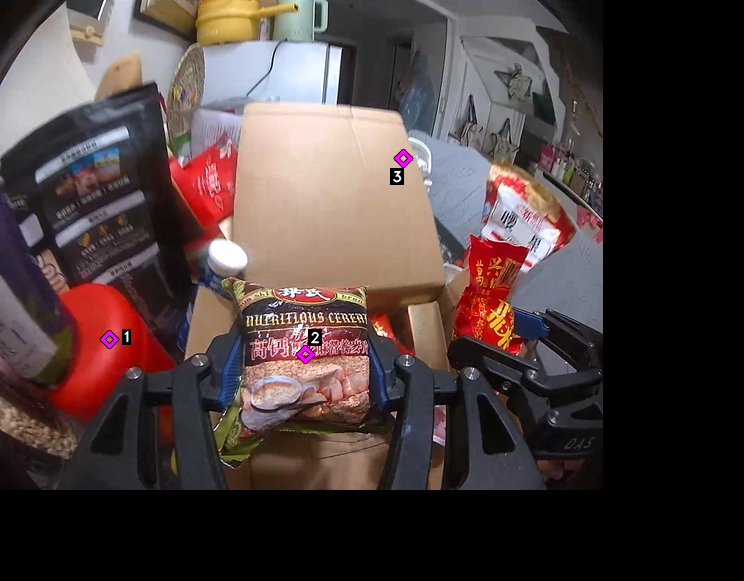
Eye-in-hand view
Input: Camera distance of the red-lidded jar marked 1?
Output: 0.089 m.
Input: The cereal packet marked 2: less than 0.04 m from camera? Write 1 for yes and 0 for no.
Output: 0
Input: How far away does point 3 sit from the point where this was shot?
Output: 0.259 m.
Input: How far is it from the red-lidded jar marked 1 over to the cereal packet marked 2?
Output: 0.109 m.
